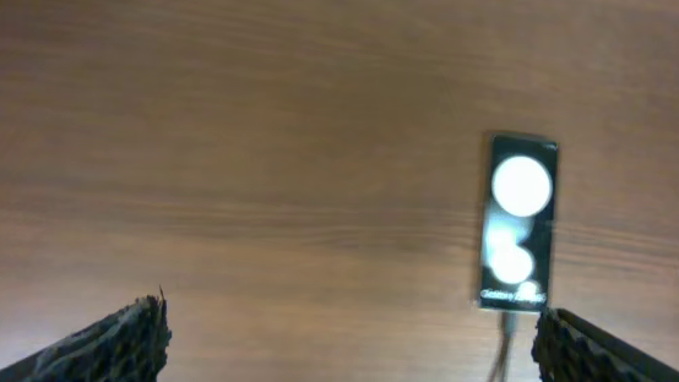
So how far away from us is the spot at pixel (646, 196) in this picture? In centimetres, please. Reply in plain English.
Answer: Relative to the camera, the spot at pixel (646, 196) sits at a depth of 38.2 cm.
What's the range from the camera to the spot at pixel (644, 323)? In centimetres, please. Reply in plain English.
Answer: Relative to the camera, the spot at pixel (644, 323) sits at a depth of 37.3 cm.
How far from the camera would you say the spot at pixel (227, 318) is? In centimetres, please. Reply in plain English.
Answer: The spot at pixel (227, 318) sits 35.1 cm from the camera.
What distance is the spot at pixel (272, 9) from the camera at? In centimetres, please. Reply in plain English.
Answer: The range from the camera to the spot at pixel (272, 9) is 37.2 cm.
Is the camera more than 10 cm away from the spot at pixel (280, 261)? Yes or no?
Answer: Yes
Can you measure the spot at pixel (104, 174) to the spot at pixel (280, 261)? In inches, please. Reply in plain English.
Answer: The estimated distance from the spot at pixel (280, 261) to the spot at pixel (104, 174) is 6.7 in.
